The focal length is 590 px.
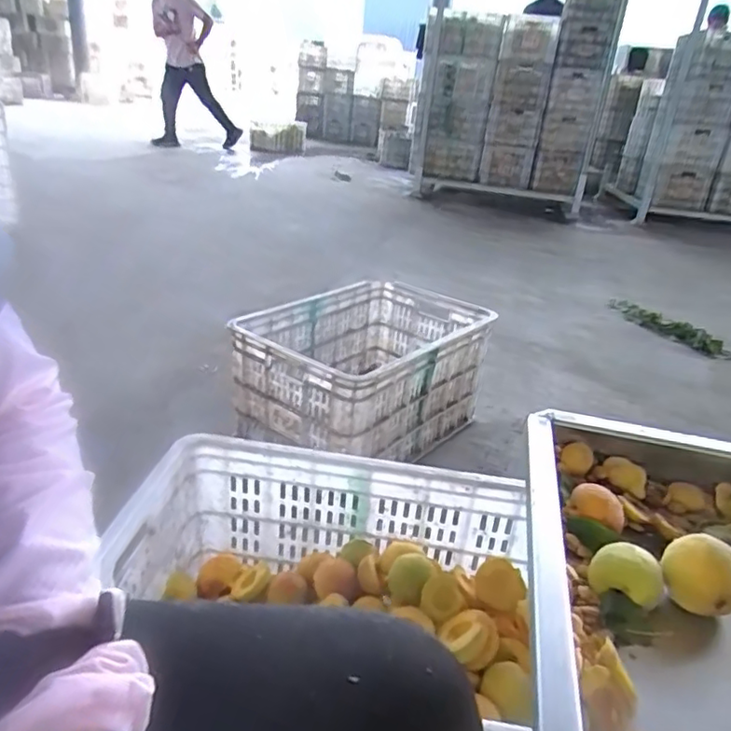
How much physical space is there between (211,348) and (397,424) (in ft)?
2.41

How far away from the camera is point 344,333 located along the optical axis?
5.049 feet

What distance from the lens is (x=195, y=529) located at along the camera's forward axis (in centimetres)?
87.3

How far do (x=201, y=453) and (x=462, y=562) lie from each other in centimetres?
40.0

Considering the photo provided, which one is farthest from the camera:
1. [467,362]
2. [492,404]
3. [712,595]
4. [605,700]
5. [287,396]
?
[492,404]

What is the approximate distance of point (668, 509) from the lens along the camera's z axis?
552mm

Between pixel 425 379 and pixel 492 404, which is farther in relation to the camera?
pixel 492 404

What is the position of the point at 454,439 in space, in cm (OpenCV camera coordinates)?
(21.8, 18.2, 145.2)

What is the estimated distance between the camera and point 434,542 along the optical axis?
85.1 cm

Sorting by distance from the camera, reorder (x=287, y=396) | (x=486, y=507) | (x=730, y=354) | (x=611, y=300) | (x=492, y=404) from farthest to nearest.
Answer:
(x=611, y=300) → (x=730, y=354) → (x=492, y=404) → (x=287, y=396) → (x=486, y=507)

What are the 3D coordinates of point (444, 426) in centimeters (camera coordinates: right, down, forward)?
(18.7, 14.5, 140.8)

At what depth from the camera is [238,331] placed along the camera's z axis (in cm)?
121.1

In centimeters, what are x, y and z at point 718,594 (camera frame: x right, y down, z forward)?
(24.6, 16.0, 41.3)

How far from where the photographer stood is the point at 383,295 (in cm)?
158.2

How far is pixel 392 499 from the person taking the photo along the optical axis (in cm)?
82.4

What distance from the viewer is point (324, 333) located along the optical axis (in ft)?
4.83

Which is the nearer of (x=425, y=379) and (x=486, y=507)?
(x=486, y=507)

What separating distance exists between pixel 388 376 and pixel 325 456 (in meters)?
0.33

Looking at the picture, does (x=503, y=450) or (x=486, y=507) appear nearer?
(x=486, y=507)

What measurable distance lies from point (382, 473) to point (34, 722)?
617 millimetres

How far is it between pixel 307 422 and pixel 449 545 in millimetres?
408

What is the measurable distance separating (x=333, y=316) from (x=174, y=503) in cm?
77.3

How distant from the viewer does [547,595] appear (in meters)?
0.38
